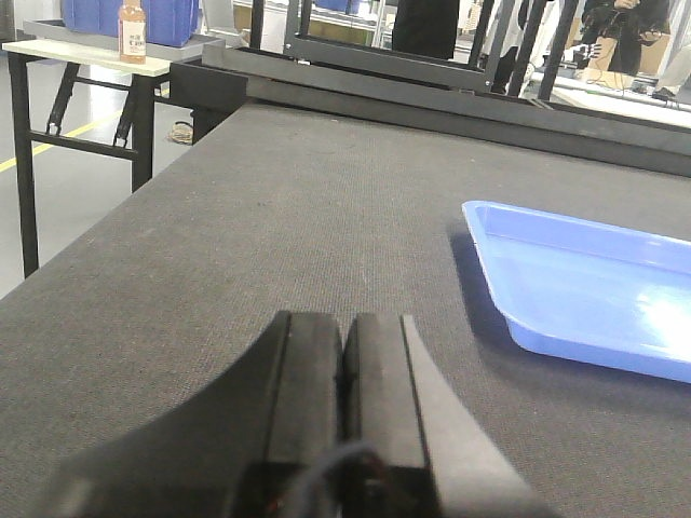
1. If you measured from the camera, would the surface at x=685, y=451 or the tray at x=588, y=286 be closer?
The surface at x=685, y=451.
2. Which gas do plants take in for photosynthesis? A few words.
Carbon dioxide
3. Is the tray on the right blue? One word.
Yes
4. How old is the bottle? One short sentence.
The photo can't show how old the bottle is.
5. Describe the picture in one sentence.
A gripper points over a grey-brown tabletop with a shallow blue tray on the right, while a small stand with a bottle and some people are visible in the background.
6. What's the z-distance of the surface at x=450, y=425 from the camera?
7.8 cm.
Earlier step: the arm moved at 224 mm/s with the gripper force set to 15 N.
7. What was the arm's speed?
224 mm/s
